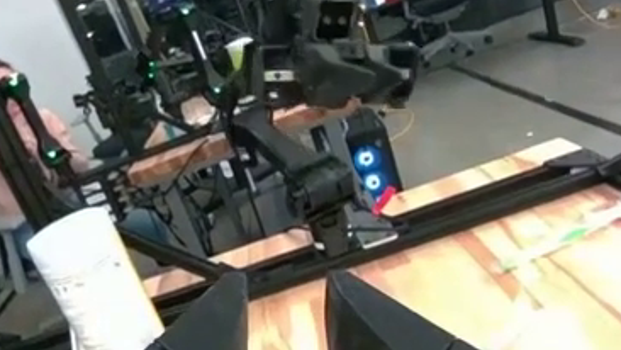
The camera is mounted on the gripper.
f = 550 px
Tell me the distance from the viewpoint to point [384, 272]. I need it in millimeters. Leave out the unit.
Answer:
728
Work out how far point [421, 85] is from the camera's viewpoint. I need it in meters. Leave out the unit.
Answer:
4.395
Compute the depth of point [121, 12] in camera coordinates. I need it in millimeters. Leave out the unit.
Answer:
3786
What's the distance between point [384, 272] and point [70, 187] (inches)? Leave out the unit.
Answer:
55.0
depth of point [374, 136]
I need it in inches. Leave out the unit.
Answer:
92.9
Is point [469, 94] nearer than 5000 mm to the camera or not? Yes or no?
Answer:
yes
